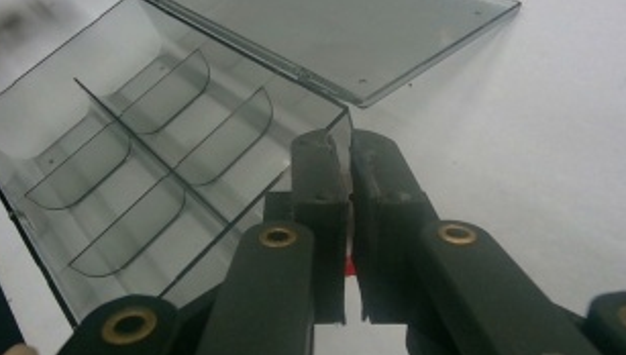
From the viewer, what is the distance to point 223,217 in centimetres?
20.6

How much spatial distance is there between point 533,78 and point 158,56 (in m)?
0.23

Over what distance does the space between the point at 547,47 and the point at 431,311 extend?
0.631 ft

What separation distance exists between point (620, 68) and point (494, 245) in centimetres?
18.0

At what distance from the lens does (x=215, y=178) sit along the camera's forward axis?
0.22 metres

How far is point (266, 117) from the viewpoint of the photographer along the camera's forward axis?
0.768ft

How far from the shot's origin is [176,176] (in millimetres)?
226

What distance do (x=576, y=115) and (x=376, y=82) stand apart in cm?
9.2

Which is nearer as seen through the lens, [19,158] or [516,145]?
[516,145]

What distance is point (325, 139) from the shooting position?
105mm

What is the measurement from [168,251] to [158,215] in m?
0.02

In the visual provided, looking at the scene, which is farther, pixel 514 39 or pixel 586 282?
pixel 514 39

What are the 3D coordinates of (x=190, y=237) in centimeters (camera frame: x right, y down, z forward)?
(-5.7, 2.8, 20.5)

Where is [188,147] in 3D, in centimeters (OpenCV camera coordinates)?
(-6.7, -1.6, 23.9)

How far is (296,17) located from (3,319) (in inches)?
11.97

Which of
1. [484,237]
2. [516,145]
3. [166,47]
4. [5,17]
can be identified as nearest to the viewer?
[484,237]

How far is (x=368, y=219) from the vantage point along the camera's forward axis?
8.2 centimetres

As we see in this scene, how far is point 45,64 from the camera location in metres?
0.25

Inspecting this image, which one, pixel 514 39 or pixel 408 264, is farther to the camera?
pixel 514 39

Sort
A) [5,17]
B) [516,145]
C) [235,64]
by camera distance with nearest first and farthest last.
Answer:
1. [516,145]
2. [235,64]
3. [5,17]

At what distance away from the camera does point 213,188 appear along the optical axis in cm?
21.8

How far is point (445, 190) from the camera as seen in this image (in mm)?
187

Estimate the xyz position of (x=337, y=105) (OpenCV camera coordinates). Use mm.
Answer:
(9, -28, 170)
